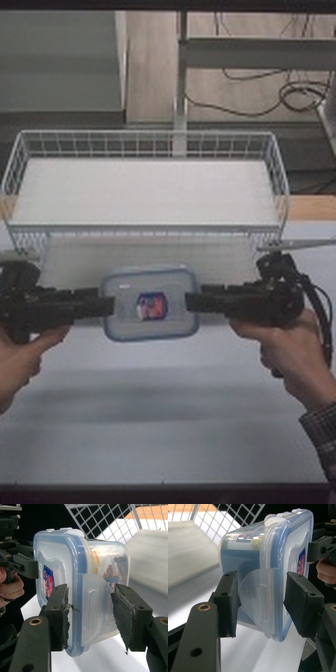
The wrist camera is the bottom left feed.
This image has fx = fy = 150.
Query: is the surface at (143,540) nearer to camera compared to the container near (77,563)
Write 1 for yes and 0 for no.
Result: 0
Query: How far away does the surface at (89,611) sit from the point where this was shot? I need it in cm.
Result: 10.1 cm
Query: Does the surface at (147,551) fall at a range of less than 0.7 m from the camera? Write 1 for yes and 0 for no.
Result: 1
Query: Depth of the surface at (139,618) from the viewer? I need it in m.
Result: 0.073 m
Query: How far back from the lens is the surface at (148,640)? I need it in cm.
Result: 7.2 cm
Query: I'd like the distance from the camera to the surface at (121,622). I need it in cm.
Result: 8.9 cm
